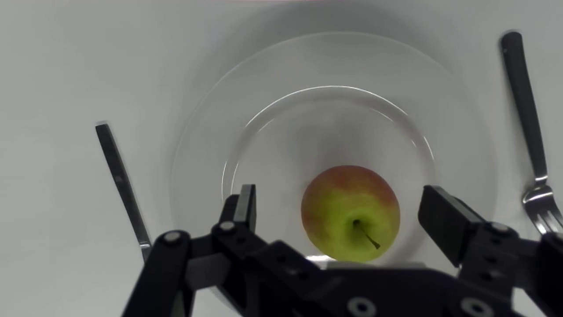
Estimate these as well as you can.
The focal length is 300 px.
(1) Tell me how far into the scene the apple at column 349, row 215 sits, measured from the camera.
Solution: 0.189 metres.
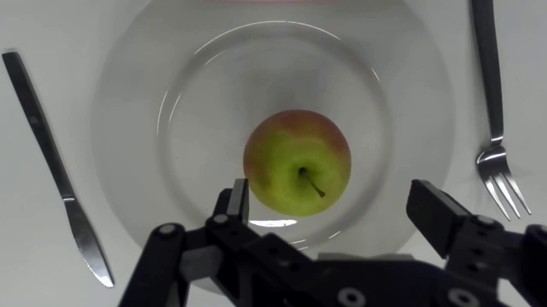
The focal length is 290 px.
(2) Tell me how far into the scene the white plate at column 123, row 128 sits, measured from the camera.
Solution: 0.204 metres.
